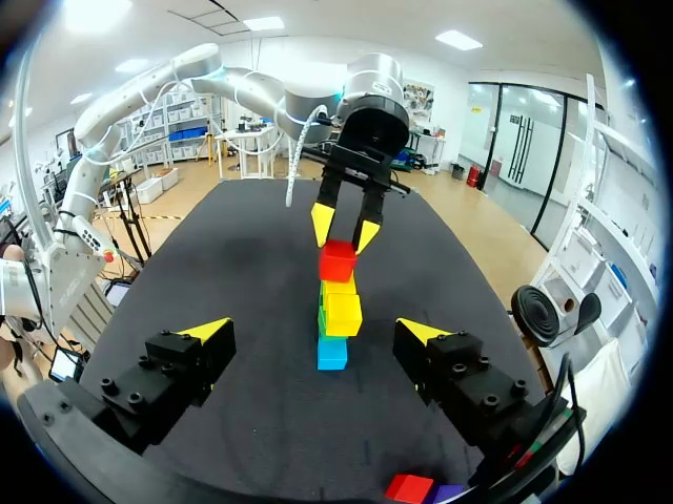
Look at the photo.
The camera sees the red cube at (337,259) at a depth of 20.8 cm.
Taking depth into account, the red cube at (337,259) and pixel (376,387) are 15.6 cm apart.
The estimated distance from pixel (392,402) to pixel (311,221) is 39.5 cm.
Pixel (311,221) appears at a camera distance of 49.7 cm.
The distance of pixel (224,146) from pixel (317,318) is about 402.0 cm.
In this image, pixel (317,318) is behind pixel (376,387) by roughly 8.0 cm.
